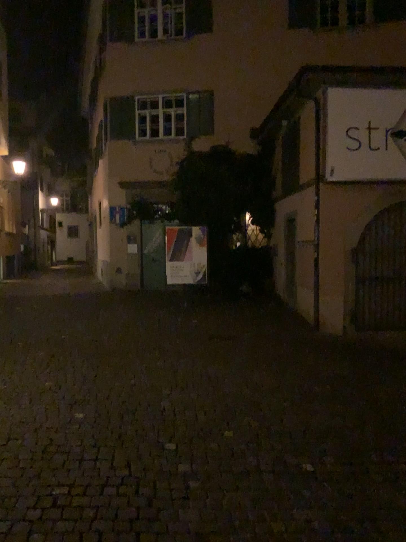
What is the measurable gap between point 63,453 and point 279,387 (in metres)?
2.53

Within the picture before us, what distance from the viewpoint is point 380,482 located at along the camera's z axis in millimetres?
3154

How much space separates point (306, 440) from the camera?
3734mm

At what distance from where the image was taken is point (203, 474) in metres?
3.10

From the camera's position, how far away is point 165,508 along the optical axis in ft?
8.78

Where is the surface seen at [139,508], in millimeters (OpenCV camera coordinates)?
(-369, 1433, 2654)

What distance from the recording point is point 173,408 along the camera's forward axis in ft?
13.9

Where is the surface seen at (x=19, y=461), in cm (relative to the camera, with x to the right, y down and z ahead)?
(-126, 135, 309)

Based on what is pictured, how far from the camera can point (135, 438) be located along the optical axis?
11.7ft

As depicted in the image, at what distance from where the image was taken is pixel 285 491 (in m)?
2.95

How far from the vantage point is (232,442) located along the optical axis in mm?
3611

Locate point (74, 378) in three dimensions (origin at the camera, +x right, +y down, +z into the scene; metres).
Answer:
(-1.38, 1.23, 4.84)

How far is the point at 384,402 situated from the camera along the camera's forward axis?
462 cm

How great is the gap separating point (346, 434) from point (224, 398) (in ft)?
4.08
